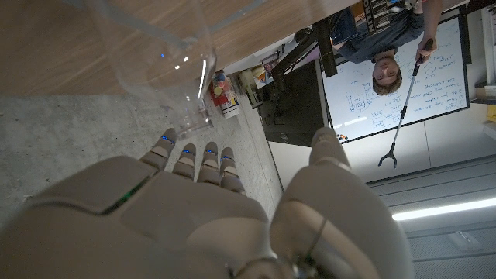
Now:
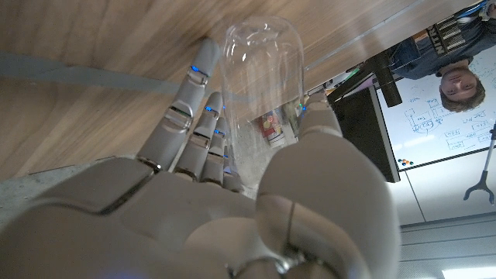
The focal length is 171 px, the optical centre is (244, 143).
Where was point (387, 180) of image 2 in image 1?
hidden
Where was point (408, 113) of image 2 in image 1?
[348, 94]
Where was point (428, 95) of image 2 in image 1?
[364, 79]
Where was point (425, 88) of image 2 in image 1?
[363, 73]
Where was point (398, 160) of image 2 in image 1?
[337, 135]
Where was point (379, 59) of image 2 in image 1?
[322, 26]
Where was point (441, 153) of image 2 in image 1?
[367, 130]
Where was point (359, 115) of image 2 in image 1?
[305, 88]
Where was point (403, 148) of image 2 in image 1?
[342, 125]
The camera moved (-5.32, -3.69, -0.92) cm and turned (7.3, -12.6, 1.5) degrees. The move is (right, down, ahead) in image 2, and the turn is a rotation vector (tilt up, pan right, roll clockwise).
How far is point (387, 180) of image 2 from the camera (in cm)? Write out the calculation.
In image 1: hidden, so can't triangulate
Estimated depth ≈ 70.4 cm
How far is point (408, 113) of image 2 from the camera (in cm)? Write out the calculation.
In image 1: (348, 94)
Lens distortion: small
Without the rotation = (348, 94) rotated by (-7.3, 12.6, -1.5) degrees = (402, 107)
Disparity in x = 402 − 408 = -6 px, too small to triangulate
Estimated depth ≈ 158.4 cm
